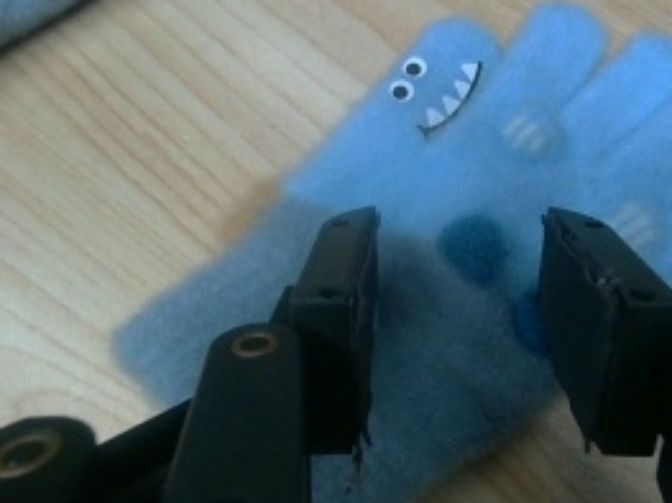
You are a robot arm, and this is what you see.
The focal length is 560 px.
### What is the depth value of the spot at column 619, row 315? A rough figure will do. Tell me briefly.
Maybe 66 mm.

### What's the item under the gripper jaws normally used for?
It's worn on a hand to keep it warm.

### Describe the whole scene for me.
A blue fuzzy glove with googly eyes and a toothy mouth lies on a light wood-grain surface. Two black gripper jaws reach in from the bottom, open above the glove. A bit of dark bluish-grey material shows in the top left corner.

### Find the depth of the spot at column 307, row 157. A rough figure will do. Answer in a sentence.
It's about 130 mm away.

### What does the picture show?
It shows a black gripper with open jaws over a blue glove decorated with a monster face, on a light wooden surface.

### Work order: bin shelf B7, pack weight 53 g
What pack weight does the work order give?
The pack weight is 53 g.

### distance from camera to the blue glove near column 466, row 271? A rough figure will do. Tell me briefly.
96 mm.

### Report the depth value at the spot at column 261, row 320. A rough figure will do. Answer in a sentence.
I'd say 112 mm.

